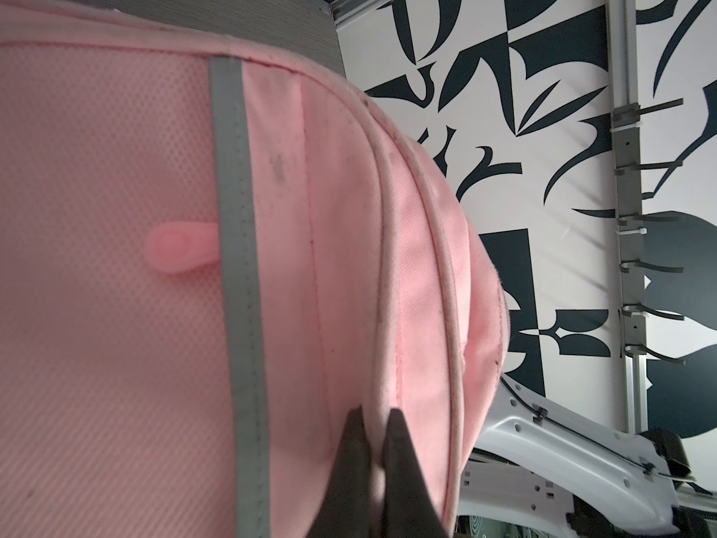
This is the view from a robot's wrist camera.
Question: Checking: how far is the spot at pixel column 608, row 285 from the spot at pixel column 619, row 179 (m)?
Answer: 0.187m

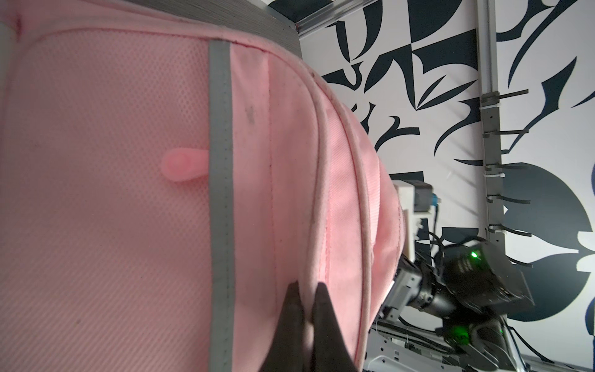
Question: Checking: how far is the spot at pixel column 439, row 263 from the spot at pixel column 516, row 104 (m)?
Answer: 0.467m

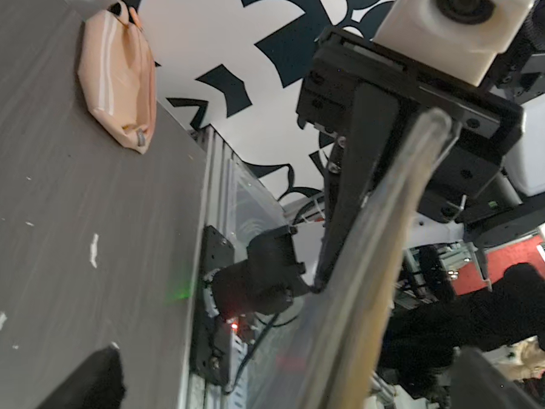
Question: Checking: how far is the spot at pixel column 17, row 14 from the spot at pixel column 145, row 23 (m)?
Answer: 0.209m

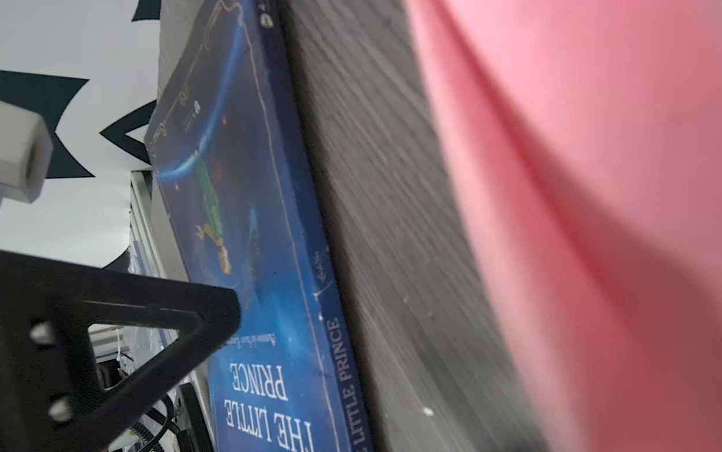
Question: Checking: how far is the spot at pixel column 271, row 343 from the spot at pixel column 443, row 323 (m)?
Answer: 0.081m

